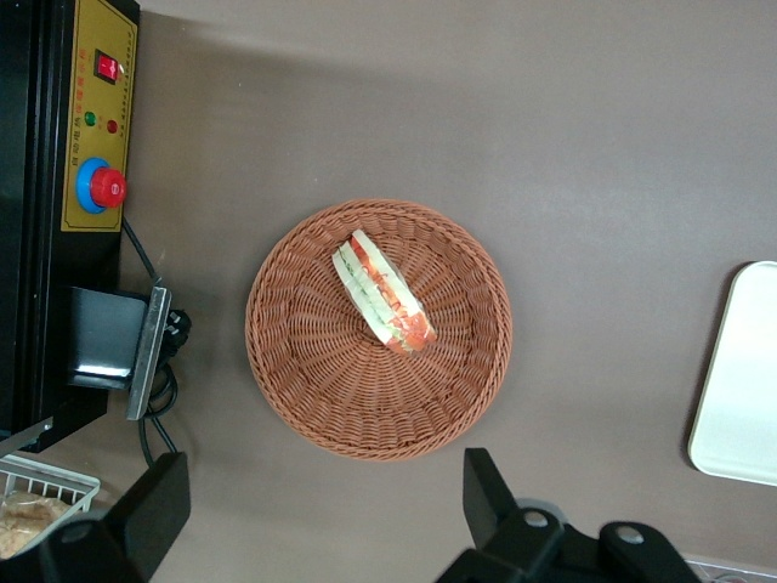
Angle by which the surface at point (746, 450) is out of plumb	89 deg
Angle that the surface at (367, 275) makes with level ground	41 deg
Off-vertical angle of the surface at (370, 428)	37 deg
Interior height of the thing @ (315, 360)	1.8 inches
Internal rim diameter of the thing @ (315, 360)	10.8 inches
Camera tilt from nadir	7 deg
